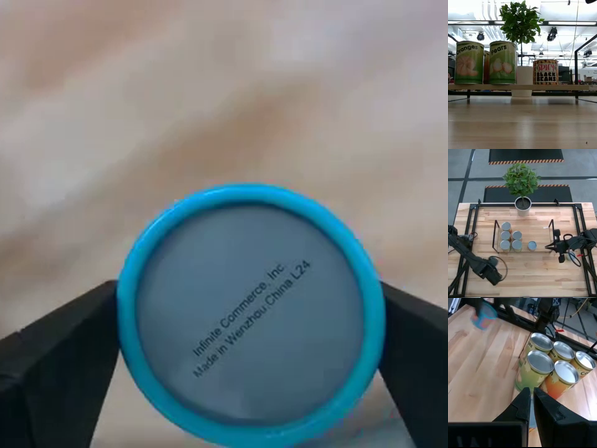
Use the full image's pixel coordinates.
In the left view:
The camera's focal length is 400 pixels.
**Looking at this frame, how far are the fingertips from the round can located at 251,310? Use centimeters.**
about 1.3 cm

